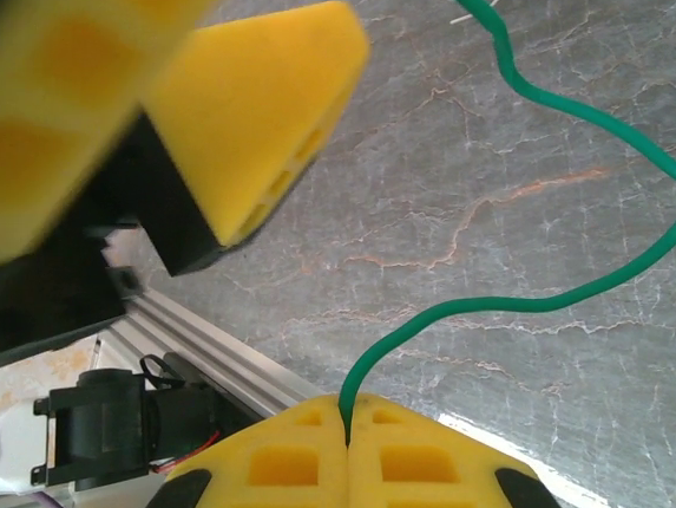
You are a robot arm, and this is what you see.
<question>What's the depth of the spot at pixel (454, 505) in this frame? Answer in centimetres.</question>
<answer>5.9</answer>
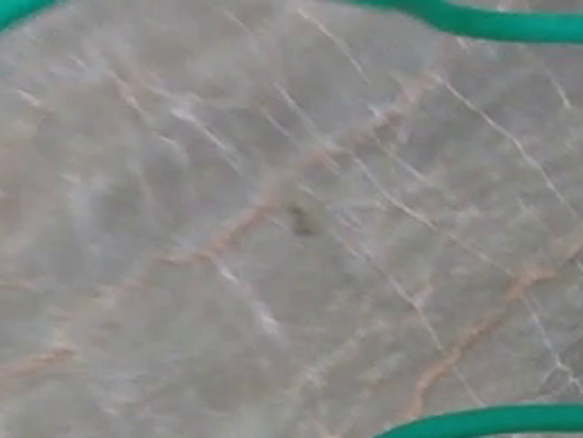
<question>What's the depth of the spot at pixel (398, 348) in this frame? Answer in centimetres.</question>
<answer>18.5</answer>
